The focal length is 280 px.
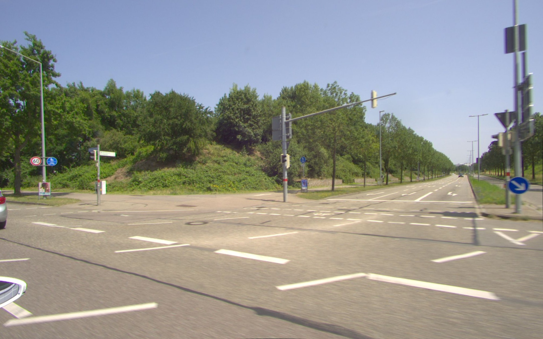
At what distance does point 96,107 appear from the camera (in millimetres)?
37041

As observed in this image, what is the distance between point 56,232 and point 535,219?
47.7ft

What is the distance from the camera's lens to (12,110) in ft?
68.5

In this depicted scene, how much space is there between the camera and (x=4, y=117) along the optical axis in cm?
2029

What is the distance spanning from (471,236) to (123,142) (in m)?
36.7

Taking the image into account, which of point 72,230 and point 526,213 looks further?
point 526,213

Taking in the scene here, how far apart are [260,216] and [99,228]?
5523 millimetres

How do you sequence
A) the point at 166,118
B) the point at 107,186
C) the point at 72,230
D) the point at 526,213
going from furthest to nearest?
1. the point at 166,118
2. the point at 107,186
3. the point at 526,213
4. the point at 72,230

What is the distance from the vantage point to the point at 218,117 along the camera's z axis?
142ft

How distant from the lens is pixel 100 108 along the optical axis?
3750 centimetres

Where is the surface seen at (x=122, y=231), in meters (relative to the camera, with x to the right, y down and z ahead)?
(-4.32, 1.58, 8.03)

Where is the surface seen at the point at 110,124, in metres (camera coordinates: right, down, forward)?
(-23.23, -6.92, 39.93)

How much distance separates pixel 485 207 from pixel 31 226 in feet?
59.4

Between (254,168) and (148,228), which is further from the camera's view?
(254,168)

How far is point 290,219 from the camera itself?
33.5 feet

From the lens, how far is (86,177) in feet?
97.1

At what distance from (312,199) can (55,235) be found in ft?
50.6

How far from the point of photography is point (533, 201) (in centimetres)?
1526

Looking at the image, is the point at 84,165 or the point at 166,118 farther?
the point at 84,165

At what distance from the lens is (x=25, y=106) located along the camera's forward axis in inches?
899

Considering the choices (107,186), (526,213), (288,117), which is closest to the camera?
(526,213)

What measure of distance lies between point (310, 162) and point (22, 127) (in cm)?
3541

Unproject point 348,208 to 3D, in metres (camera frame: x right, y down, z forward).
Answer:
(3.76, 1.63, 13.70)
